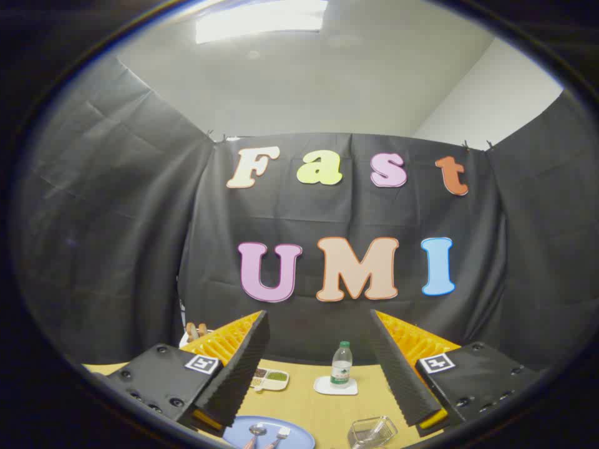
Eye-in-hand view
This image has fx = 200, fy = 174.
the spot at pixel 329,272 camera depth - 81.4 cm
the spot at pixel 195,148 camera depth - 116.4 cm
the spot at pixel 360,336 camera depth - 69.0 cm
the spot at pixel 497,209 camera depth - 68.3 cm
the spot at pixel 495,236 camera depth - 64.9 cm
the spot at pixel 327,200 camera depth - 94.7 cm
